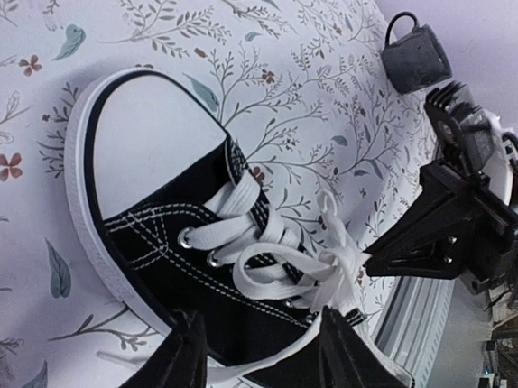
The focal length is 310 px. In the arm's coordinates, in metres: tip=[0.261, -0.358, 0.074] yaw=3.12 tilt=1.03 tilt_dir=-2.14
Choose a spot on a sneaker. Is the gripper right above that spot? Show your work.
Sneaker: at (180, 232)
Going straight down, the gripper lands at: (174, 305)
Gap right in the image ≈ -0.016 m
Gap up in the image ≈ 0.033 m
Image right, in the arm's axes = (cos(yaw), sin(yaw)) = (cos(3.12), sin(3.12)) = (-1.000, 0.022)
Image up, in the arm's axes = (-sin(yaw), cos(yaw)) = (-0.022, -1.000)
Move = gap right × image right + gap up × image up = -0.016 × (-1.000, 0.022) + 0.033 × (-0.022, -1.000) = (0.015, -0.033) m
Target = tip + move = (0.261, -0.358) + (0.015, -0.033) = (0.276, -0.391) m
Distance to move = √(0.015² + (-0.033)²) = 0.036 m
Lined up (within 0.02 m)? 0.036 ≥ 0.02, so no
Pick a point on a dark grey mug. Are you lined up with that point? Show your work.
Dark grey mug: at (415, 62)
Going straight down, the gripper lands at: (174, 305)
Gap right in the image ≈ 0.300 m
Gap up in the image ≈ 0.298 m
Image right, in the arm's axes = (cos(yaw), sin(yaw)) = (cos(3.12), sin(3.12)) = (-1.000, 0.022)
Image up, in the arm's axes = (-sin(yaw), cos(yaw)) = (-0.022, -1.000)
Move = gap right × image right + gap up × image up = 0.300 × (-1.000, 0.022) + 0.298 × (-0.022, -1.000) = (-0.307, -0.291) m
Target = tip + move = (0.261, -0.358) + (-0.307, -0.291) = (-0.046, -0.649) m
Distance to move = √((-0.307)² + (-0.291)²) = 0.423 m
Lined up (within 0.02 m)? 0.423 ≥ 0.02, so no
